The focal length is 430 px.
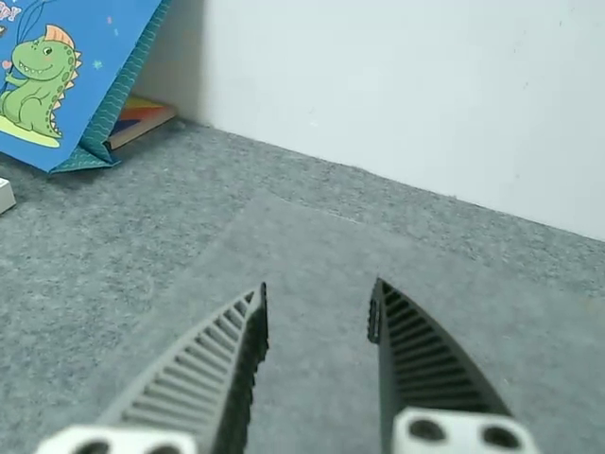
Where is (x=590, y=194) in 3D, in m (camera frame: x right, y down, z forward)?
(0.281, -0.031, 0.417)

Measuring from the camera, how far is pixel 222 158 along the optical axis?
1.509 feet

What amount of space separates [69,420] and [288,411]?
0.12 meters

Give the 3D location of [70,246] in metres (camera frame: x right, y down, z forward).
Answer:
(-0.173, 0.015, 0.321)

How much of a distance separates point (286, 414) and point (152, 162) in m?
0.29

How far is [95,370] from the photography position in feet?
0.80

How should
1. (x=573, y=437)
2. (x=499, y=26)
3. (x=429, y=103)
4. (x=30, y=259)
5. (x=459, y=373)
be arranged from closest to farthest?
1. (x=459, y=373)
2. (x=573, y=437)
3. (x=30, y=259)
4. (x=499, y=26)
5. (x=429, y=103)

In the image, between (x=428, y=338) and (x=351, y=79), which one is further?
(x=351, y=79)

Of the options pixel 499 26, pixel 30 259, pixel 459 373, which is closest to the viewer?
pixel 459 373

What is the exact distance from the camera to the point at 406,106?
0.43 meters

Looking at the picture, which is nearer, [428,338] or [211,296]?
[428,338]

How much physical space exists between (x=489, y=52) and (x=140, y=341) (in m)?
0.37

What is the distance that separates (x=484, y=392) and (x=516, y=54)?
1.245 ft

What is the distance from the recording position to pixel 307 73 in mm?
448

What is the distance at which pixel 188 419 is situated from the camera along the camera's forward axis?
0.261 feet

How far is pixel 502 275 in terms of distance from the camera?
36.7 cm

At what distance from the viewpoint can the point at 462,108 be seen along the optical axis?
0.42 meters

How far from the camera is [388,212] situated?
42.1 cm

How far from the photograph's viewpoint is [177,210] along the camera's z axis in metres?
0.38

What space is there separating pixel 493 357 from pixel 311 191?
222mm

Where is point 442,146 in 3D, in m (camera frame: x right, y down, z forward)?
(0.145, -0.083, 0.440)

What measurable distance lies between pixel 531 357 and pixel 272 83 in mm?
355

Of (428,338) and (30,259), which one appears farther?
(30,259)
